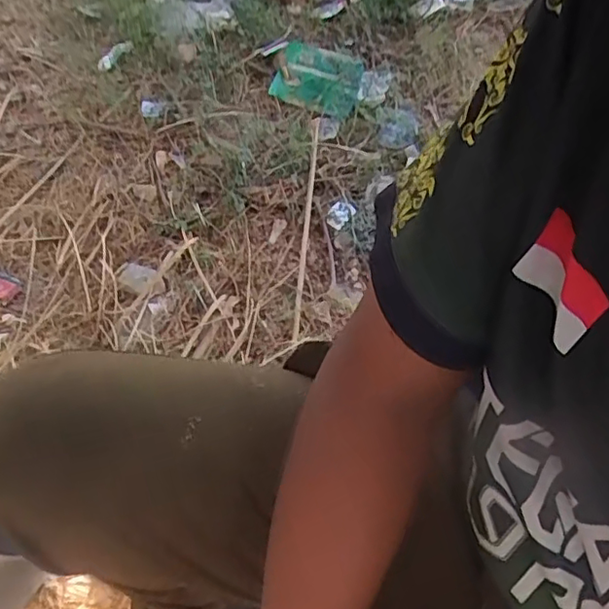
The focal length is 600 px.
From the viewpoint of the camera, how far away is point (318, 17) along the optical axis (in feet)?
3.942

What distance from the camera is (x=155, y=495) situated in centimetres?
36.5

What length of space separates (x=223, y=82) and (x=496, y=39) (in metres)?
0.531

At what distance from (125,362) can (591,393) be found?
0.278 meters

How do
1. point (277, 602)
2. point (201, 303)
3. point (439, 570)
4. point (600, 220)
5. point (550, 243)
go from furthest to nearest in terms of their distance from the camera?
point (201, 303)
point (439, 570)
point (277, 602)
point (550, 243)
point (600, 220)

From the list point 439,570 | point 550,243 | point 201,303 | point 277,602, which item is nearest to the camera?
point 550,243

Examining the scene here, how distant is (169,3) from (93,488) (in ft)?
3.607

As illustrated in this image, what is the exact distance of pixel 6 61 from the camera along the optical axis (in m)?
1.215

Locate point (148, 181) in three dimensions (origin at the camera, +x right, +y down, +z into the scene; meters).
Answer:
(-0.269, -0.212, 1.033)

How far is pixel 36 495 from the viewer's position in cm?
34.7

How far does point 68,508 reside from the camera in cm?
35.1

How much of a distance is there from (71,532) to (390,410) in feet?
0.663

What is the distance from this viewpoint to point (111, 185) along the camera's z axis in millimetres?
1039

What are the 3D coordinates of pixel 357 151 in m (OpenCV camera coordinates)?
(0.091, -0.262, 1.024)

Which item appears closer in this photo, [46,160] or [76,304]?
[76,304]

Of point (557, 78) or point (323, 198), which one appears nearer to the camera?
point (557, 78)

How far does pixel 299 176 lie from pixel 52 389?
27.35 inches

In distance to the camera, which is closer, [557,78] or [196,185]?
[557,78]

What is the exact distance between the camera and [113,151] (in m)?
1.075

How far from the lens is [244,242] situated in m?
0.970

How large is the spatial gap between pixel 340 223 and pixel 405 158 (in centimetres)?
16.4

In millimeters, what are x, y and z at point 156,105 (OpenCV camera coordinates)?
(-276, -369, 1112)

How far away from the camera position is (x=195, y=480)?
0.371 meters
